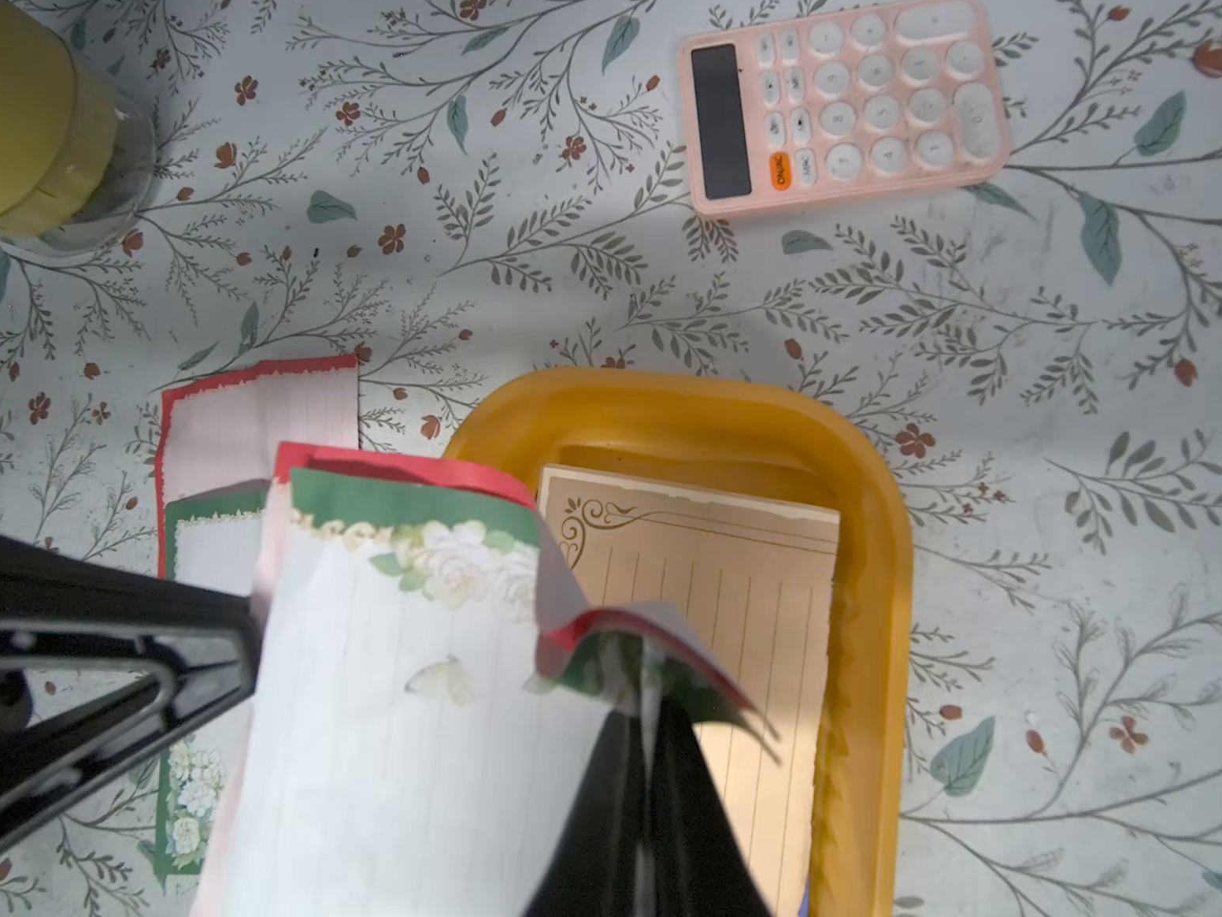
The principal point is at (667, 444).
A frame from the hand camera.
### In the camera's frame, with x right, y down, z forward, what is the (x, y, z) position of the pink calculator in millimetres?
[91, -143, 245]

